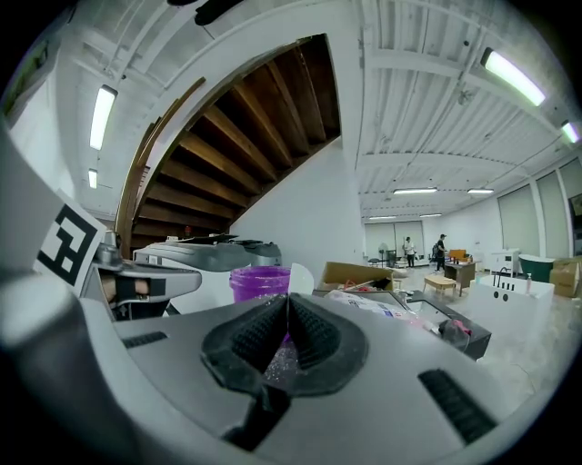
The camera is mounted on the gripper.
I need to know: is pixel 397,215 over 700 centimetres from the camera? no
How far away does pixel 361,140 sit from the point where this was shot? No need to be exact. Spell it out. one hundred forty-six centimetres
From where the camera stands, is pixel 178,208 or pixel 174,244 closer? pixel 174,244
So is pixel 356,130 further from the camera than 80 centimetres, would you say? yes
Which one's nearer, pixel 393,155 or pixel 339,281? pixel 339,281
